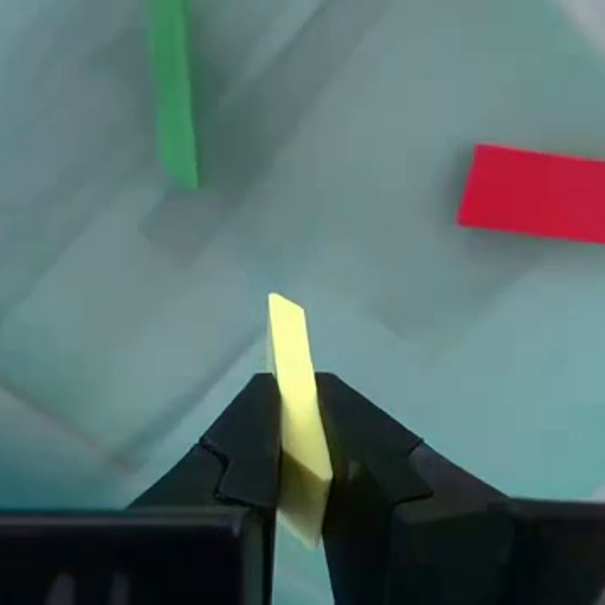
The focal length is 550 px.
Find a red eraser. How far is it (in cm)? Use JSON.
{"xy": [538, 194], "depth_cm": 13.6}
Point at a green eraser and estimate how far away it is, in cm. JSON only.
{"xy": [168, 31], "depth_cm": 12.4}
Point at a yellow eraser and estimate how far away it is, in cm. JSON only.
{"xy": [306, 461], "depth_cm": 8.6}
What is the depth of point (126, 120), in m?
0.132
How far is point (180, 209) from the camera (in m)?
0.140
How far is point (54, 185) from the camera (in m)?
0.137
